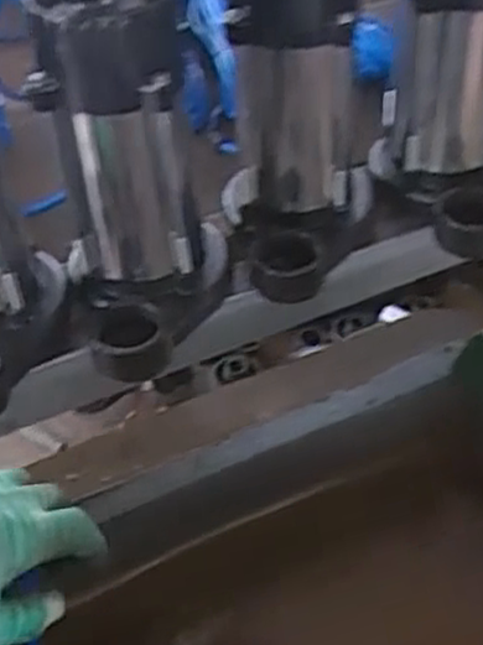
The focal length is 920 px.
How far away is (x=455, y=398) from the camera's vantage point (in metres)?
0.688

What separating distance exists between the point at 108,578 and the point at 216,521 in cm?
8.6

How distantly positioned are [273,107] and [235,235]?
105 millimetres

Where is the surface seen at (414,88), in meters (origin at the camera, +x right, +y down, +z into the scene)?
(0.132, -0.177, 0.713)

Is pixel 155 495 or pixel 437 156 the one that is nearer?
pixel 155 495

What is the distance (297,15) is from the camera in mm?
606

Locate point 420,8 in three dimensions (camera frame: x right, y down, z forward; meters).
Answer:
(0.122, -0.212, 0.640)

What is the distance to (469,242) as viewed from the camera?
0.708 metres

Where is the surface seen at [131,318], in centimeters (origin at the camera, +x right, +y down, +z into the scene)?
(-7.6, -0.2, 64.7)

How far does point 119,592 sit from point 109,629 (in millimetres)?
28

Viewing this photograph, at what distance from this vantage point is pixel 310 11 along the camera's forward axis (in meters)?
0.598

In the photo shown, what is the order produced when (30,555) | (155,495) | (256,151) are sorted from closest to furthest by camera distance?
(30,555) < (155,495) < (256,151)

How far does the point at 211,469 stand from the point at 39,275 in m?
0.197

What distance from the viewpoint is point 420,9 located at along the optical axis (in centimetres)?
64.0

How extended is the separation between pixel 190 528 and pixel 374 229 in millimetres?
276

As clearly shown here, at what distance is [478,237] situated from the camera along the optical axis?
2.316 feet

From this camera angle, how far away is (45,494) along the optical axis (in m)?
0.518

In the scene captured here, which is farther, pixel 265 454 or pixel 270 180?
pixel 270 180

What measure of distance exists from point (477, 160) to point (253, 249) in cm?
19.3

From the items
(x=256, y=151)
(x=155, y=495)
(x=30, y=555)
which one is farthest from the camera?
(x=256, y=151)

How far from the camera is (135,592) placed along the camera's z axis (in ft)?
2.195

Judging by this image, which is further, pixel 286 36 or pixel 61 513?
pixel 286 36

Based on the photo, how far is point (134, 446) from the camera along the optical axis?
596 millimetres
